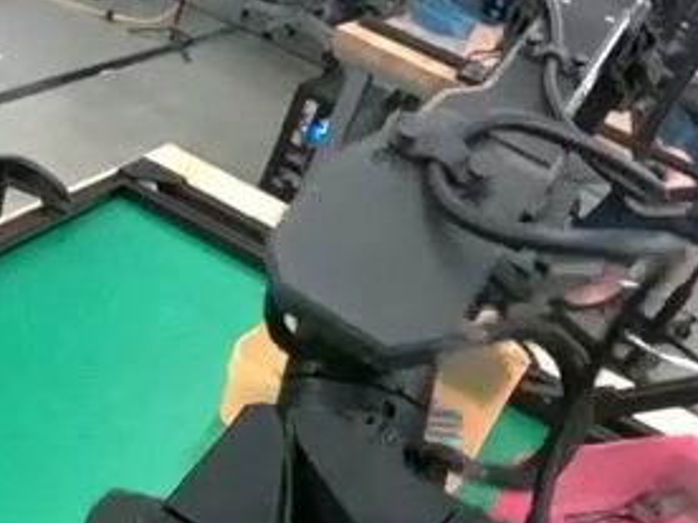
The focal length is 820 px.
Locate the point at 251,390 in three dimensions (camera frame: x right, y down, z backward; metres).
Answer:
(-0.073, 0.095, -0.601)

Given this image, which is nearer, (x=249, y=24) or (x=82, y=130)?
(x=82, y=130)

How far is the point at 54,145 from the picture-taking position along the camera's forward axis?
274.5 cm

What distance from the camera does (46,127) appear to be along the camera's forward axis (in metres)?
2.84

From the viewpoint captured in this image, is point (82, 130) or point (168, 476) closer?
point (168, 476)

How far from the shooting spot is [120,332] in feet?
2.17

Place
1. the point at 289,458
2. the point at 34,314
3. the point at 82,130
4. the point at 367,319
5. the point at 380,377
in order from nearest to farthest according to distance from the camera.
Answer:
the point at 289,458
the point at 367,319
the point at 380,377
the point at 34,314
the point at 82,130

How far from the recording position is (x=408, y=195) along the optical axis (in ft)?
0.84

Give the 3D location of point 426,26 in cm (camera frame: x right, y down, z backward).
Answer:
(20.0, -64.9, -237.1)

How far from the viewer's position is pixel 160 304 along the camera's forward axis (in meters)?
0.72

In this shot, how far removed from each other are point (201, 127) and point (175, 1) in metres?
1.75

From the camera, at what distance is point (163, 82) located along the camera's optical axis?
11.951 ft

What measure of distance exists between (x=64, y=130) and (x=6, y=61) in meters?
0.57

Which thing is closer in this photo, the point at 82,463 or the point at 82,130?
the point at 82,463

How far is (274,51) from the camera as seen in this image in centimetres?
469.5

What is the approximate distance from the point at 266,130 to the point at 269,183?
0.82 m

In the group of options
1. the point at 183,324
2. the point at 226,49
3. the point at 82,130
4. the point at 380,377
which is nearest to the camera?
the point at 380,377

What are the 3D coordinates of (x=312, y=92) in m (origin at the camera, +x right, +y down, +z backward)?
(-0.137, -0.574, -2.838)

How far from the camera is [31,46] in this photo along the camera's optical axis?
11.143 ft

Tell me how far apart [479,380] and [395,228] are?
0.54m

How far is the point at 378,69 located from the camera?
205.7cm

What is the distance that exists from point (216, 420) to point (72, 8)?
389.3cm

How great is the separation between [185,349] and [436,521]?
0.62 metres
